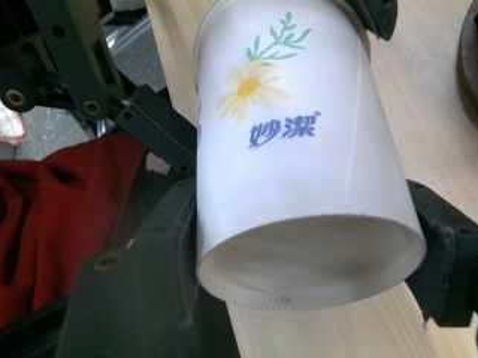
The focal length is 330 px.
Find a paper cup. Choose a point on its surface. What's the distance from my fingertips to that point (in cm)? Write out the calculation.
Where the fingertips would meet: pixel (292, 197), depth ~ 11.2 cm
Paper cup: pixel (309, 240), depth ~ 6.5 cm
Ahead = object depth - fingertip depth = 6.5 - 11.2 = -4.7 cm
Right of the fingertips ~ 0.0 cm
Down from the fingertips ~ 0.6 cm
Distance = sqrt(ahead**2 + right**2 + down**2) = sqrt((-4.7)**2 + 0.0**2 + 0.6**2) = 4.7 cm
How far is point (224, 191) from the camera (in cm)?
6.3
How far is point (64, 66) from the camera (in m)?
0.093
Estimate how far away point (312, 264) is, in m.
0.074
